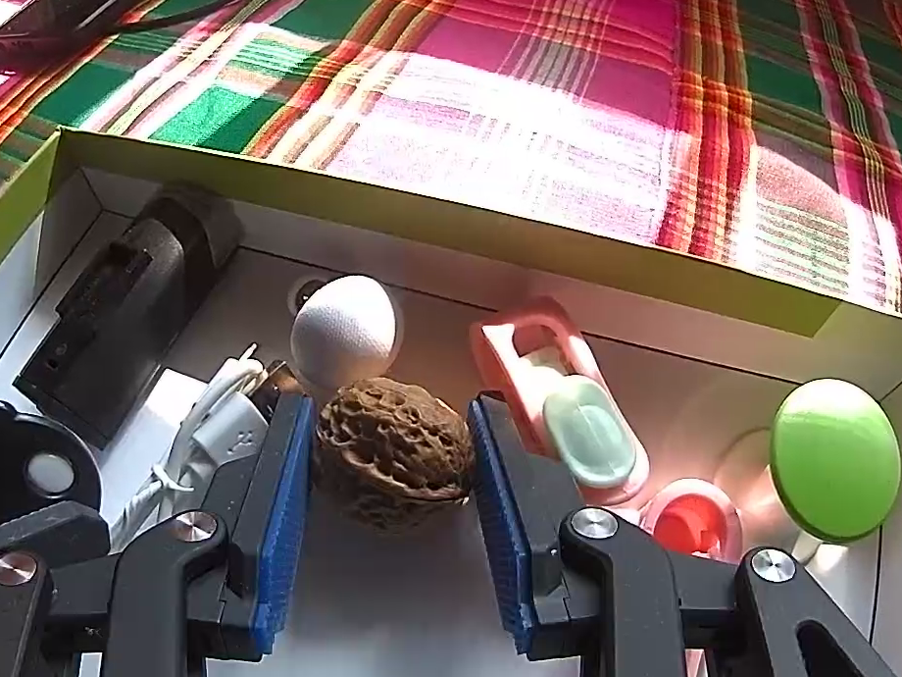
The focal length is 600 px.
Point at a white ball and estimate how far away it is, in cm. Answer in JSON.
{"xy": [344, 333], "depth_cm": 12.3}
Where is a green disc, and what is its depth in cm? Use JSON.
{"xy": [835, 455], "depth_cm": 8.6}
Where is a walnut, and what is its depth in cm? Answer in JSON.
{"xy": [394, 449], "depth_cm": 10.2}
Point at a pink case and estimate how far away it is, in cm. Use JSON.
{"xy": [545, 377], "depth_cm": 11.4}
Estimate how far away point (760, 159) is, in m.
0.18
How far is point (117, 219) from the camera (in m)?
0.17
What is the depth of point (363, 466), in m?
0.10
